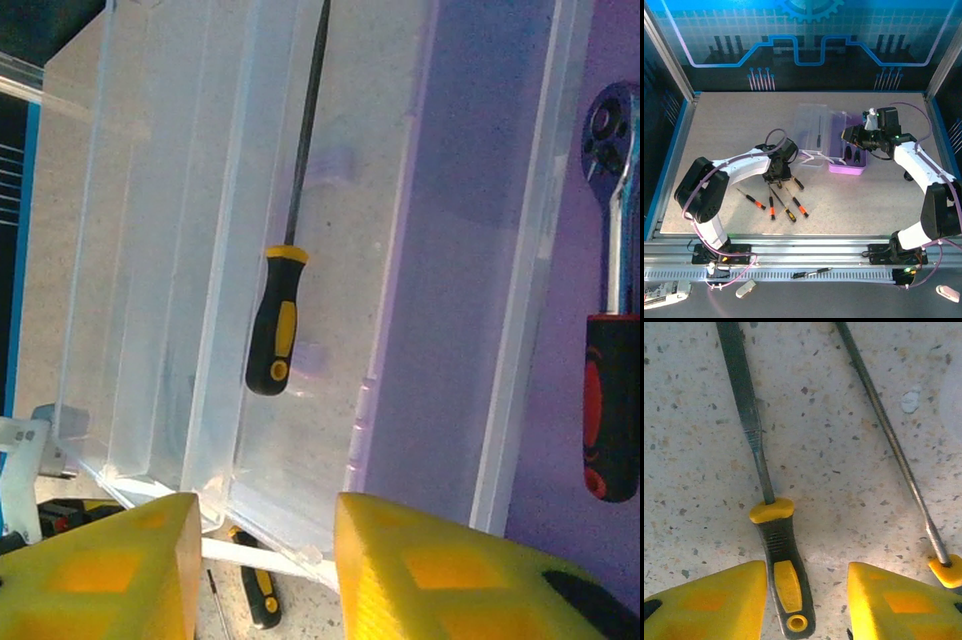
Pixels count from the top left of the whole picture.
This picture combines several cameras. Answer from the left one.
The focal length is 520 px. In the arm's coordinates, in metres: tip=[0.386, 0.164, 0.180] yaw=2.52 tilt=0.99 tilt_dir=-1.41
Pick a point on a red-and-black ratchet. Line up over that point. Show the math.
Red-and-black ratchet: pixel (615, 386)
Spot straight below the gripper: (572, 460)
Error right in the image ~ 0.022 m
Error up in the image ~ 0.027 m
Image right, in the arm's axes = (cos(yaw), sin(yaw)) = (cos(2.52), sin(2.52)) = (-0.813, 0.582)
Image up, in the arm's axes = (-sin(yaw), cos(yaw)) = (-0.582, -0.813)
Move = error right * image right + error up * image up = 0.022 * (-0.813, 0.582) + 0.027 * (-0.582, -0.813) = (-0.034, -0.009) m
New position = tip + move = (0.386, 0.164) + (-0.034, -0.009) = (0.352, 0.155) m
Length of the move = sqrt((-0.034)**2 + (-0.009)**2) = 0.035 m
Lined up already (within 0.02 m)? 0.035 >= 0.02, so no
